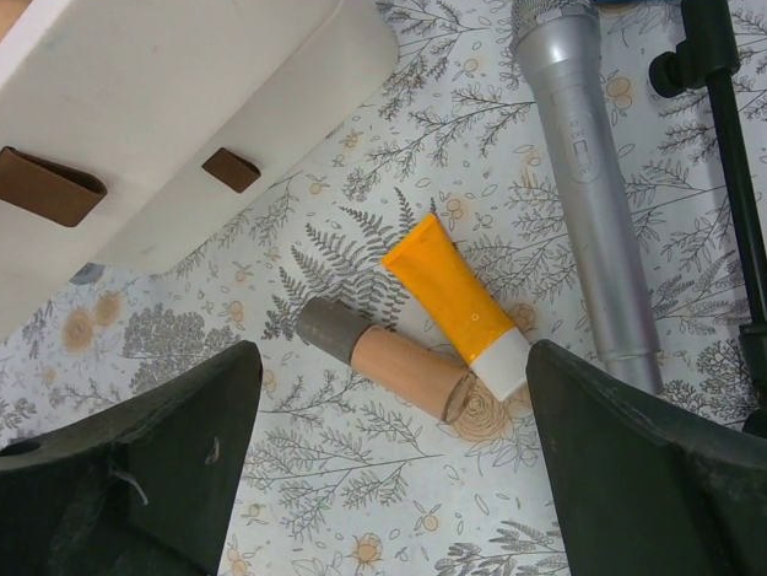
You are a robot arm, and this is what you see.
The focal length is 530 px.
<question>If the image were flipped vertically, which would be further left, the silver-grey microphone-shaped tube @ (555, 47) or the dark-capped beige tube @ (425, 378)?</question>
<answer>the dark-capped beige tube</answer>
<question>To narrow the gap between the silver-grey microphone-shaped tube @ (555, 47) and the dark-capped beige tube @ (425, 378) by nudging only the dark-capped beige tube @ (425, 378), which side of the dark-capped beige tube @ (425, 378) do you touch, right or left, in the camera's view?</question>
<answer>left</answer>
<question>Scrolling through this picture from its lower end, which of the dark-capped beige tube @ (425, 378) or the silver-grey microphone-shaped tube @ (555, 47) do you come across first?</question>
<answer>the dark-capped beige tube</answer>
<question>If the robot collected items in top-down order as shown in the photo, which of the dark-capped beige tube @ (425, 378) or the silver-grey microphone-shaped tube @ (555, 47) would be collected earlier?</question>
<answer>the silver-grey microphone-shaped tube</answer>
